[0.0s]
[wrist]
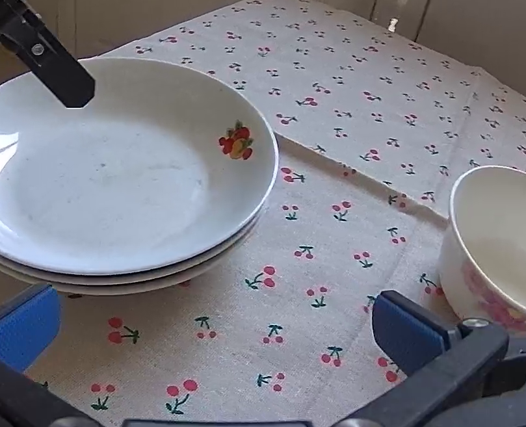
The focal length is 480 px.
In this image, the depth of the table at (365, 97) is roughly 414 millimetres.
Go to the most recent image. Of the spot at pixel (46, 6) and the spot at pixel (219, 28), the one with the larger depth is the spot at pixel (46, 6).
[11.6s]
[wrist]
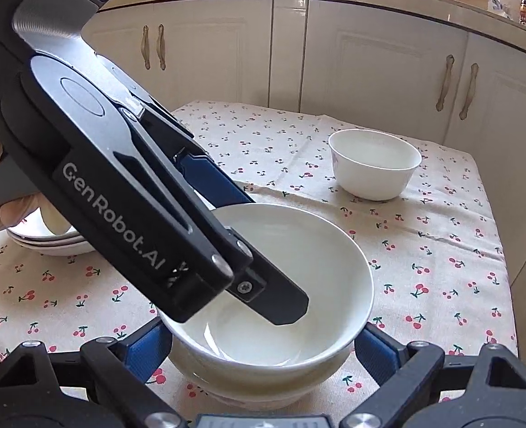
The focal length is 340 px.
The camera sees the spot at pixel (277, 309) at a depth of 123 millimetres.
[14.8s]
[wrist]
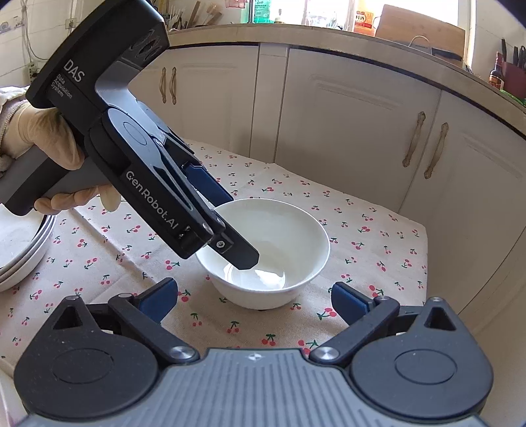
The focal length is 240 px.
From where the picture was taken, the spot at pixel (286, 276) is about 223 millimetres away.
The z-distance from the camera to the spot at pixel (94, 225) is 267 millimetres.
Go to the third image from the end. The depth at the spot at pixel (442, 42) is 733 millimetres.
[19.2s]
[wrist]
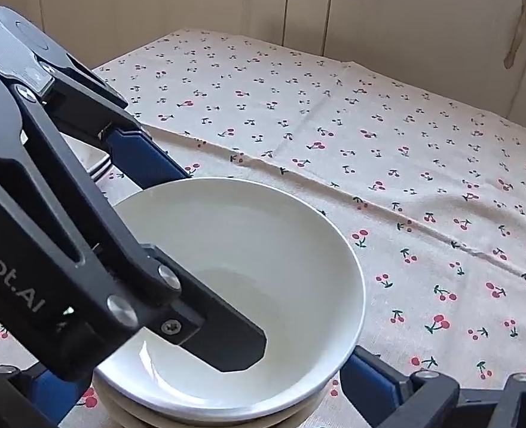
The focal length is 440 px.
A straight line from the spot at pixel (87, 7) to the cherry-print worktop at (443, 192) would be 1028 millimetres long.
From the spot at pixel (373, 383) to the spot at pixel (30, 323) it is 87 millimetres.
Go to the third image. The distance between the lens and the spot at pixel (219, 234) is 136 millimetres.
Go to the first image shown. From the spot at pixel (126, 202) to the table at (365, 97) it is 246 millimetres.
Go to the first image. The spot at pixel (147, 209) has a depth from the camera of 260 millimetres.
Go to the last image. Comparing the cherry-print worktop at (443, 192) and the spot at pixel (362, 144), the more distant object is the spot at pixel (362, 144).
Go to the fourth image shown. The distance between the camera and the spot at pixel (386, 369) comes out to 113 millimetres.
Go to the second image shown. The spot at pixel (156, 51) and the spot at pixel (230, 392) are 1028 millimetres apart.
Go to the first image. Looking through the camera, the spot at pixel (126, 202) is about 261 millimetres away.
